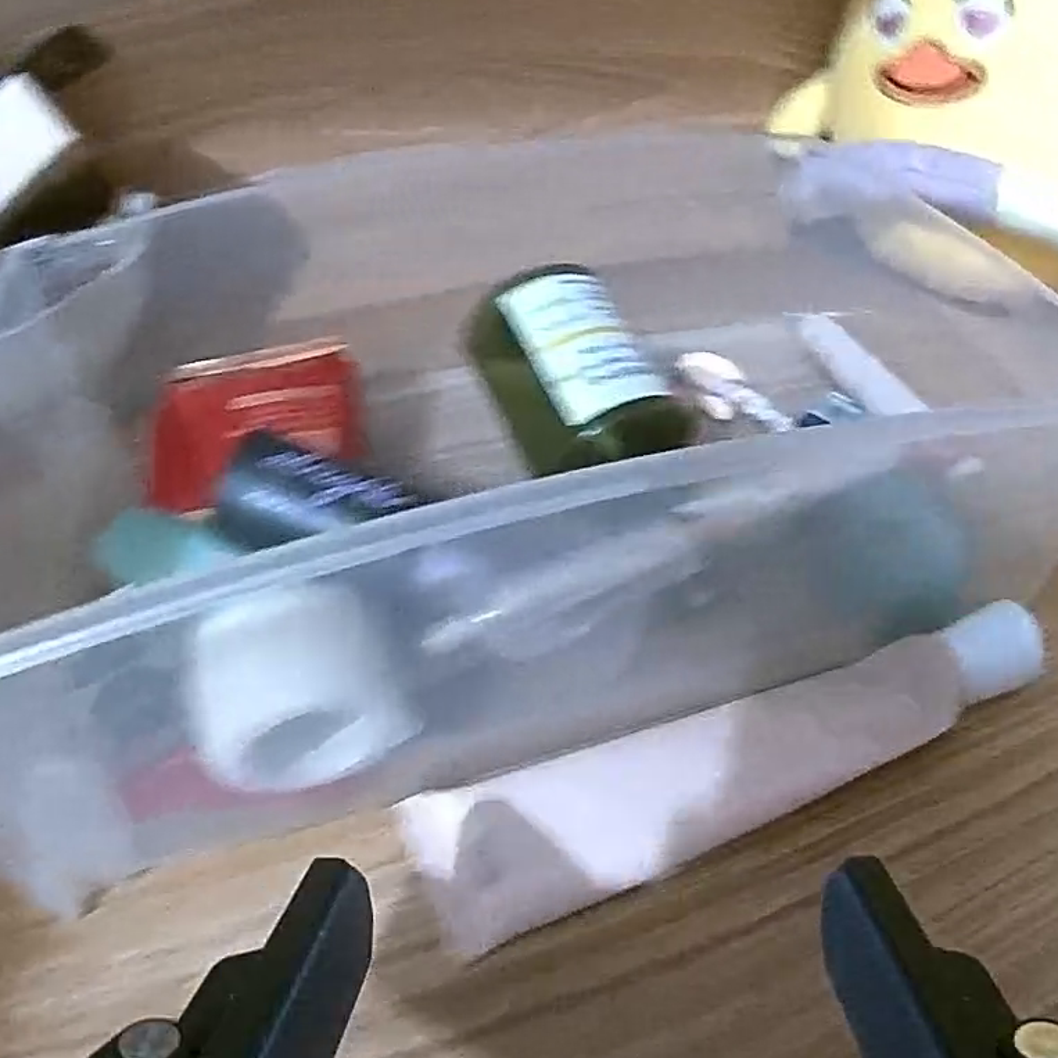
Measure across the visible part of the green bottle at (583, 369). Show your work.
Physical size ≈ 3.6 cm
Endpoints: (502, 414), (633, 342)
Size in the image = √((633 - 502)² + (414 - 342)²) = 149 px
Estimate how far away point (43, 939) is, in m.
0.142
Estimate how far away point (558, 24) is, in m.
0.281
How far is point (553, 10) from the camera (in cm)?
27.5
